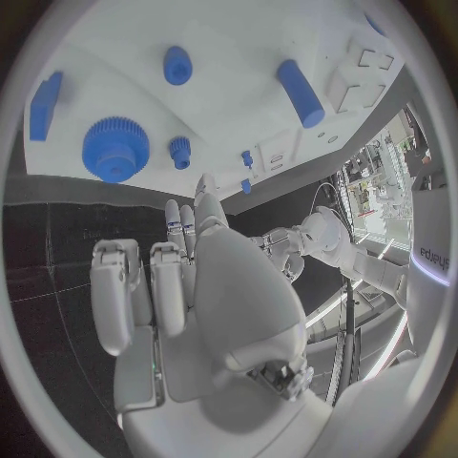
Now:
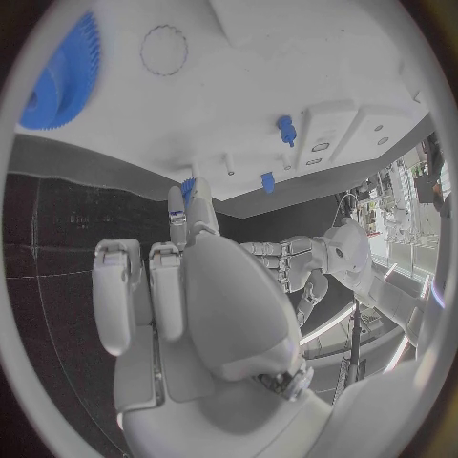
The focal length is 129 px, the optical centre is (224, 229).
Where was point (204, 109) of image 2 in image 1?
[196, 161]
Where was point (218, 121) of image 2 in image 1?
[204, 164]
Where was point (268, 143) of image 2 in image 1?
[238, 165]
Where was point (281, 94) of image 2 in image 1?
[237, 144]
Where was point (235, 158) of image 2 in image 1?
[218, 178]
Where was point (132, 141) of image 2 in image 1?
[156, 181]
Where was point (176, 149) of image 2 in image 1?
[181, 180]
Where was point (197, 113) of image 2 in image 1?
[193, 163]
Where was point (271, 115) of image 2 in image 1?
[235, 154]
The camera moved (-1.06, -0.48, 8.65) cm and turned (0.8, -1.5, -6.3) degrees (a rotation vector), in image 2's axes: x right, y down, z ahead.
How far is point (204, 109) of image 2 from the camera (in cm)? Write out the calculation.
In image 1: (196, 161)
Lens distortion: too large to triangulate
Depth ≈ 7.7 cm
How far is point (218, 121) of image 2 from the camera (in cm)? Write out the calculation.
In image 1: (204, 164)
Lens distortion: too large to triangulate
Depth ≈ 9.1 cm
